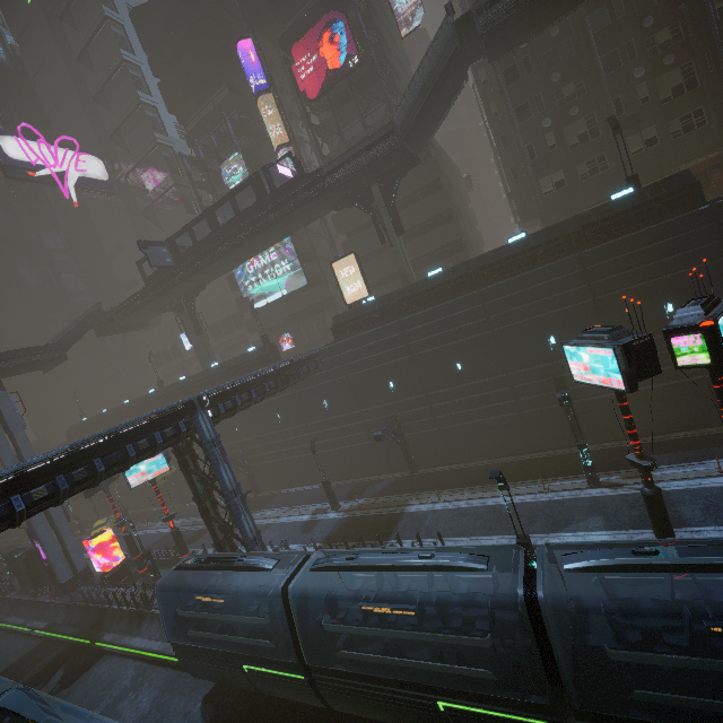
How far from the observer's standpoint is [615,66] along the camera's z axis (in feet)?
85.1

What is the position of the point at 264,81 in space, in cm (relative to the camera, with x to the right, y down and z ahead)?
(-1239, -3587, 4638)

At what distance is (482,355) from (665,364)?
10.1m

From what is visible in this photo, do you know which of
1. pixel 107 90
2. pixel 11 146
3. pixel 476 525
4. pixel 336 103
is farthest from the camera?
pixel 107 90

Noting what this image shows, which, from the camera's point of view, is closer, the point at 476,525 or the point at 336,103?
the point at 476,525

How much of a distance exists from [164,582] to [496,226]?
8330cm

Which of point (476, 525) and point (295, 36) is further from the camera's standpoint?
point (295, 36)

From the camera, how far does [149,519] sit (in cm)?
4331

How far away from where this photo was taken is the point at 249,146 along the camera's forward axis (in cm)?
4184

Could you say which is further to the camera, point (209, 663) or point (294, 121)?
point (294, 121)

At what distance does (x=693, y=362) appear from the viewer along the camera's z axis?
996 centimetres

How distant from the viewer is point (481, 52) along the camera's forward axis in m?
25.0

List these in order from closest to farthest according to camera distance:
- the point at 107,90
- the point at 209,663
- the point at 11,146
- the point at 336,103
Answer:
1. the point at 209,663
2. the point at 336,103
3. the point at 11,146
4. the point at 107,90

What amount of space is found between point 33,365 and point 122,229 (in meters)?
33.7

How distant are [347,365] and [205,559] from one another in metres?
17.0

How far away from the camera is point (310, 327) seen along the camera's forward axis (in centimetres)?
4306

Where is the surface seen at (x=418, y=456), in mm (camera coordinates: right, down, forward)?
(4611, 7716, 29219)

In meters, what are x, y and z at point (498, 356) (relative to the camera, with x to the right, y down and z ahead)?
(9.38, -0.35, 24.70)

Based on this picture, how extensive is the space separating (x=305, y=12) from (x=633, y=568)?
155ft

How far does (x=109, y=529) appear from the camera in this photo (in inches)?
1610

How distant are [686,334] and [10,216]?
336 feet

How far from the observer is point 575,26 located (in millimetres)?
27328

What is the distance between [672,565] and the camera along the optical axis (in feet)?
26.2
